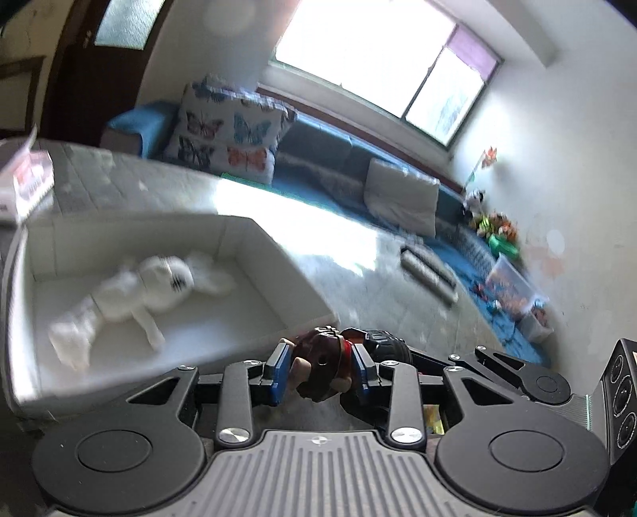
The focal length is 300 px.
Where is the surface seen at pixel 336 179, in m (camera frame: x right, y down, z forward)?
(0.100, -0.674, 1.903)

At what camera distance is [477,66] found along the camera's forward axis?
7.085ft

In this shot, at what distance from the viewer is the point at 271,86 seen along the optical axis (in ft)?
6.677

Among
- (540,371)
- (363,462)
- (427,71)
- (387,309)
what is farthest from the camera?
(427,71)

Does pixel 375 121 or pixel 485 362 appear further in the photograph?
pixel 375 121

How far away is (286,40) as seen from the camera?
1.940 meters

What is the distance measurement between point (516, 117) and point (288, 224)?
107.47 inches

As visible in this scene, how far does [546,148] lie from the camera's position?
1.703 metres

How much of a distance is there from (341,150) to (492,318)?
1.415 metres

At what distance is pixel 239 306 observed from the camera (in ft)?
1.081

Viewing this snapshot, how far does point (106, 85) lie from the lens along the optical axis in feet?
4.328

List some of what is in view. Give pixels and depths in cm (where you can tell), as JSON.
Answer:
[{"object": "tissue pack", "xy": [26, 186]}, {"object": "quilted table", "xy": [358, 286], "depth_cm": 48.4}, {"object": "white plush rabbit", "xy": [135, 290], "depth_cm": 22.6}, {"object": "white box", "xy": [255, 238], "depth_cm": 36.1}]

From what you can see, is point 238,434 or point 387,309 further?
point 387,309

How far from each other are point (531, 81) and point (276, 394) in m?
3.240

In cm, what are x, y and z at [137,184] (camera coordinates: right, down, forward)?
(-31.4, -16.3, 41.7)

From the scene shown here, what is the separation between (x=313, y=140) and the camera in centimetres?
174.9

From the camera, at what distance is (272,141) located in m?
1.511

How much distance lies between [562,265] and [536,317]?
47.1 cm
